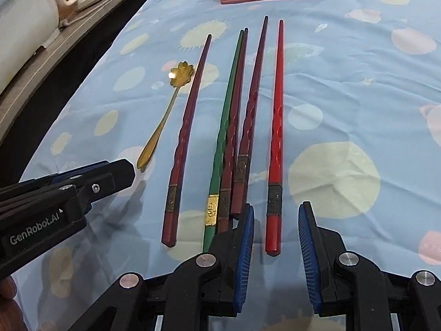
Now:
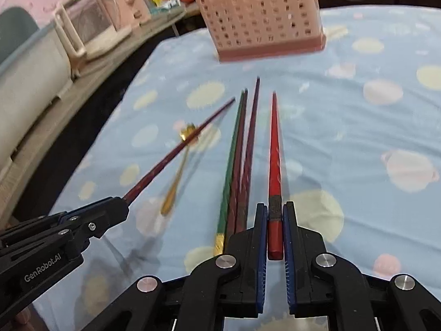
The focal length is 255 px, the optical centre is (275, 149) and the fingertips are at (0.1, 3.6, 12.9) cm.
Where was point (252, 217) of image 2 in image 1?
[256, 173]
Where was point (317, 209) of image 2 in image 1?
[344, 167]
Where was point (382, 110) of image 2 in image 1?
[415, 59]
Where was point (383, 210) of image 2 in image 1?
[427, 173]
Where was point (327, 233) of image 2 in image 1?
[360, 199]
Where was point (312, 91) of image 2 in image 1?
[331, 32]
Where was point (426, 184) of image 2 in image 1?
out of view
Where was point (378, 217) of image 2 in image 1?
[422, 182]
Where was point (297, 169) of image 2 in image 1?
[316, 115]
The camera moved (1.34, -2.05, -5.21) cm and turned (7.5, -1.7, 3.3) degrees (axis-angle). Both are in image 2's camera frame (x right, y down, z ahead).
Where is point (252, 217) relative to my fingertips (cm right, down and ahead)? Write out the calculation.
In image 1: (256, 173)
Lens distortion: small
Without the rotation = (256, 173) rotated by (-7.5, 1.7, -3.3) degrees = (266, 208)
Shift in x = 266 - 252 = 14 px
Pixels from centre = 266 - 275 = -9 px
Depth = (focal length × move right - pixels from centre × move ahead) / shift = (255 × 1.34 - (-9) × (-5.21)) / 14 = (341.7 - 46.89) / 14 = 294.81 / 14 = 21.1 cm
Right of the camera ≈ -2.0 cm
Down from the camera ≈ 5.8 cm
From the fingertips = (right, down, depth) - fingertips = (-2.0, 5.8, 21.1) - (0.1, 3.6, 12.9) = (-2.1, 2.2, 8.2) cm
Between the fingers? no
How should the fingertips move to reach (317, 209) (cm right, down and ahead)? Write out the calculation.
In image 1: (344, 167)
Lens distortion: small
Without the rotation = (344, 167) rotated by (-7.5, 1.7, -3.3) degrees = (355, 197)
Shift in x = 355 - 317 = 38 px
Pixels from centre = 355 - 275 = 80 px
Depth = (focal length × move right - pixels from centre × move ahead) / shift = (255 × 1.34 - 80 × (-5.21)) / 38 = (341.7 - (-416.8)) / 38 = 758.5 / 38 = 20.0 cm
Right of the camera ≈ 3.3 cm
Down from the camera ≈ 4.9 cm
From the fingertips = (right, down, depth) - fingertips = (3.3, 4.9, 20.0) - (0.1, 3.6, 12.9) = (3.2, 1.3, 7.1) cm
Between the fingers? no
